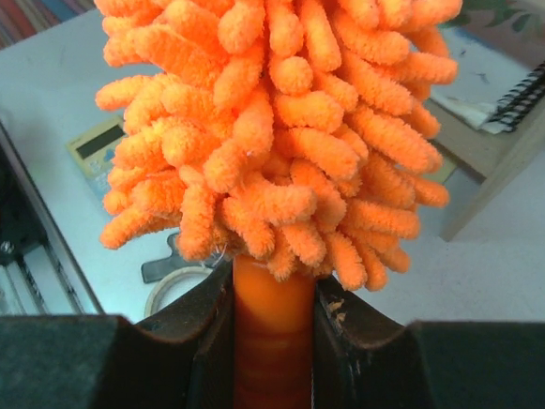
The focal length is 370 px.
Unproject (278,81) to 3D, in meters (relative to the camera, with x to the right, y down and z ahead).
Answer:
(0.001, -0.027, 0.083)

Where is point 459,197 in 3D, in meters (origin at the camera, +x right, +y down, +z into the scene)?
(0.210, -0.008, 0.412)

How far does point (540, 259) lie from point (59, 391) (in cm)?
45.6

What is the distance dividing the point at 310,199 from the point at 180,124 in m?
0.034

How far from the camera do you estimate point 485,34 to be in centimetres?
33.0

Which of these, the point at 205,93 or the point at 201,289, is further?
the point at 201,289

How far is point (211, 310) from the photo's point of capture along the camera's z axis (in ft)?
0.288

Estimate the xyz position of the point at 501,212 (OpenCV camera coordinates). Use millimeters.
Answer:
(253, 9, 403)

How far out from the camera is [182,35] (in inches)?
3.18

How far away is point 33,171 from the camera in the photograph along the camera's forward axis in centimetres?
46.1

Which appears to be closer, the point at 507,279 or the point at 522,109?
the point at 522,109

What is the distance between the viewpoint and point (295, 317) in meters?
0.103

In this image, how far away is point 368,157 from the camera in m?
0.087

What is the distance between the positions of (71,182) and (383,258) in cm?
44.1

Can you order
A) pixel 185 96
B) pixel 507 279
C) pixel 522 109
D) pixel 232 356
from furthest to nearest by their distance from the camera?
pixel 507 279, pixel 522 109, pixel 232 356, pixel 185 96

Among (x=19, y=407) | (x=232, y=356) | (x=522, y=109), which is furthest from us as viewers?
(x=522, y=109)

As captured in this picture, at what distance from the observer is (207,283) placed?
111 millimetres

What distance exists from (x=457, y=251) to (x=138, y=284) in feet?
1.097

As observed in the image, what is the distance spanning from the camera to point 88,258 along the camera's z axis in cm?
40.0

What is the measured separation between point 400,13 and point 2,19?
2.427ft

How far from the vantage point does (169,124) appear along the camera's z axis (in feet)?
0.289

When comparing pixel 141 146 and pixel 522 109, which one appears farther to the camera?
pixel 522 109

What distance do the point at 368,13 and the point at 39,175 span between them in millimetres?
484
